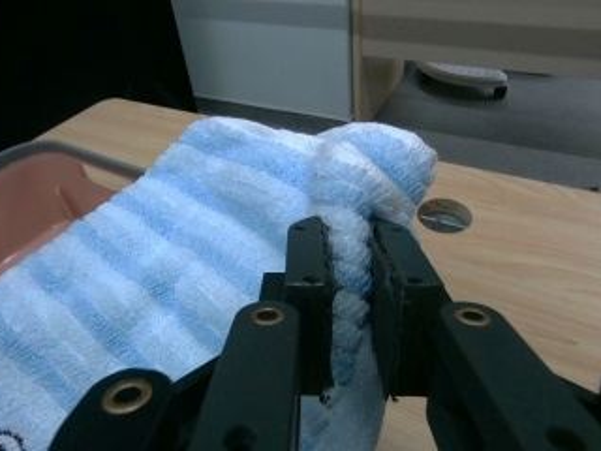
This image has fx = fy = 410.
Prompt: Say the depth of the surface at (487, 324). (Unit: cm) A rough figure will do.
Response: Estimated at 7 centimetres.

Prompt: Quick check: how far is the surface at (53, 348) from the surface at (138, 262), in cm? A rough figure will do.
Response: 3 centimetres

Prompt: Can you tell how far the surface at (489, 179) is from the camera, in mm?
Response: Depth: 406 millimetres.

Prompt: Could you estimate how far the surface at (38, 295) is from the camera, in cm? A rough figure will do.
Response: I'd say 11 centimetres.

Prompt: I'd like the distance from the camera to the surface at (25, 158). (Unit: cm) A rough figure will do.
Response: Its depth is about 37 centimetres.

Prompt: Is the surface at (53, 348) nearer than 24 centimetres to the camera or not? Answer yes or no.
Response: Yes.

